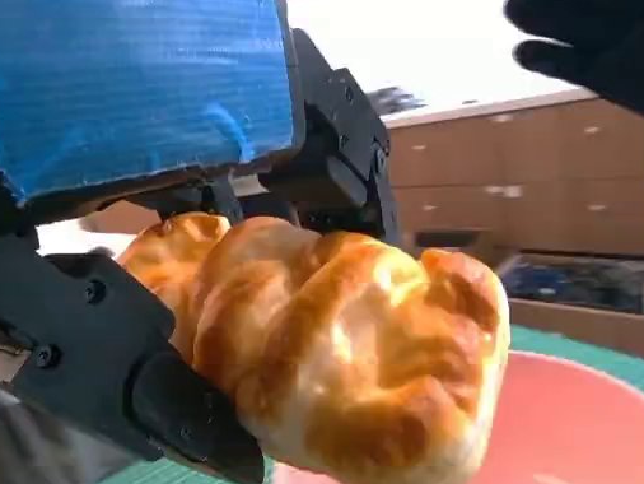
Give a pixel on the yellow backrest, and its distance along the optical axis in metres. Yellow backrest not visible
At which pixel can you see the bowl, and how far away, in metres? column 555, row 471, 0.30 m
